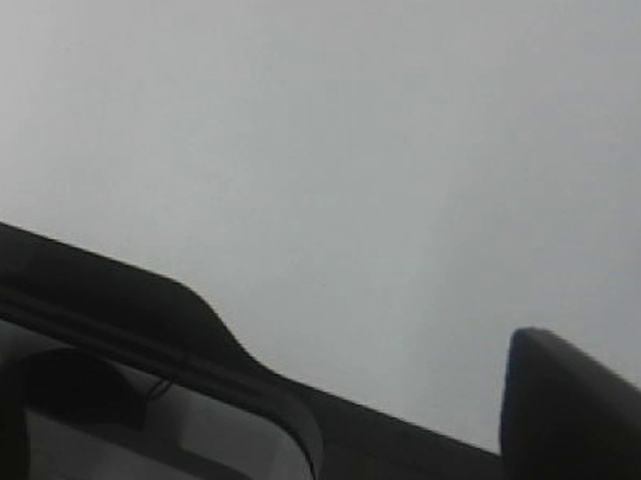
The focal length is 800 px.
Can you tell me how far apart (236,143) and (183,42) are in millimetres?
53

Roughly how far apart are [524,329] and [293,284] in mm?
97

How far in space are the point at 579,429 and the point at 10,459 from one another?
75mm

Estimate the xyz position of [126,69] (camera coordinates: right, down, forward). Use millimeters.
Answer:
(-90, -79, 363)

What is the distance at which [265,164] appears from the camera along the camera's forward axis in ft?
1.174

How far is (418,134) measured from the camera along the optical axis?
1.150 ft

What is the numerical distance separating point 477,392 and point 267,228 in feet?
0.370

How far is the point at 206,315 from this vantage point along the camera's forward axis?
36.4cm

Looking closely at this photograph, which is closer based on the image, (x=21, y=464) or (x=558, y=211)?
(x=21, y=464)

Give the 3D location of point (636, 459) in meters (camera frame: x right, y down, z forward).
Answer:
(0.033, 0.023, 0.089)

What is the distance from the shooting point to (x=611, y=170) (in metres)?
0.344

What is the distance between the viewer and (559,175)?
34.6 centimetres

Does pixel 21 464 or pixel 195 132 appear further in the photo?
pixel 195 132

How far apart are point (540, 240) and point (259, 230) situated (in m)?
0.119

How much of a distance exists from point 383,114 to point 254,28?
7.0cm

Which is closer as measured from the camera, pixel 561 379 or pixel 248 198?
pixel 561 379

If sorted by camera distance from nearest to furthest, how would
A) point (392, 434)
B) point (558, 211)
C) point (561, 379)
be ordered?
point (561, 379), point (558, 211), point (392, 434)

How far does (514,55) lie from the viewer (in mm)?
346

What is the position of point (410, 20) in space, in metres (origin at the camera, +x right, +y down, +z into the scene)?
(0.039, -0.096, 0.349)

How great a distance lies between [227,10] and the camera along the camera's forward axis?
35.7 centimetres

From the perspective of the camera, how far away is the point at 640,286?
0.344m

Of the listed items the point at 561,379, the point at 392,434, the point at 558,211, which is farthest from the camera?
the point at 392,434

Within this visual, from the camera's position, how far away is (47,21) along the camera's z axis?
0.366 metres
